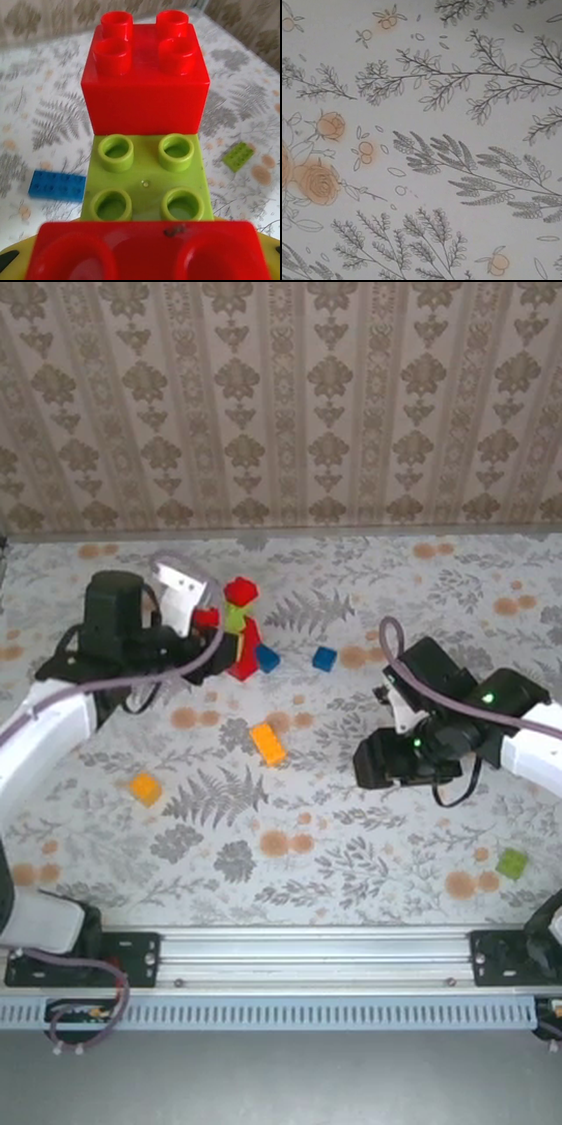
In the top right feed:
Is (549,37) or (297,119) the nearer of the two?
(549,37)

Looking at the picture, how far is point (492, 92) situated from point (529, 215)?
6.8cm

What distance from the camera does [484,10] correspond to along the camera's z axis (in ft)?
0.682

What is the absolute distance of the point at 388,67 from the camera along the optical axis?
0.227 meters

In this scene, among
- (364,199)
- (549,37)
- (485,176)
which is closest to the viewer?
(549,37)

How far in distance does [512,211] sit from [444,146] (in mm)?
51

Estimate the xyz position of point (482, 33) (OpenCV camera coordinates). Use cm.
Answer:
(3.0, -5.3, 21.0)

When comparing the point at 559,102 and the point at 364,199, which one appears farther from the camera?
the point at 364,199

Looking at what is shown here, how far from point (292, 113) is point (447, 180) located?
10.5 cm

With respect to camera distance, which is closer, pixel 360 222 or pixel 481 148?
pixel 481 148

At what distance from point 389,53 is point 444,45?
31mm

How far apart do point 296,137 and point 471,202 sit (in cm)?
11.7

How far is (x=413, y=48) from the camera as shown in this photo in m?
0.222

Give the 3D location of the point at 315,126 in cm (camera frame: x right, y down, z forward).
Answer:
(-6.6, -0.8, 24.7)

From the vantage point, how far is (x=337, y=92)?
239 mm

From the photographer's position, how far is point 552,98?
20.5 cm

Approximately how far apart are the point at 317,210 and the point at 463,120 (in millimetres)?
112

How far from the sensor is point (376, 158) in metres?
0.239

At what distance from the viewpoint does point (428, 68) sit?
22.1 cm

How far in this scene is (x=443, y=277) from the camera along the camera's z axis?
239 mm

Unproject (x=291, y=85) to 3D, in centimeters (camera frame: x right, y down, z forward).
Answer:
(-8.0, -3.3, 24.8)

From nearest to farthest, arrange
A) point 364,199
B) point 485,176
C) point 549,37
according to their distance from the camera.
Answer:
point 549,37, point 485,176, point 364,199

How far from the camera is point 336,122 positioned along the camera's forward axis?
0.243m
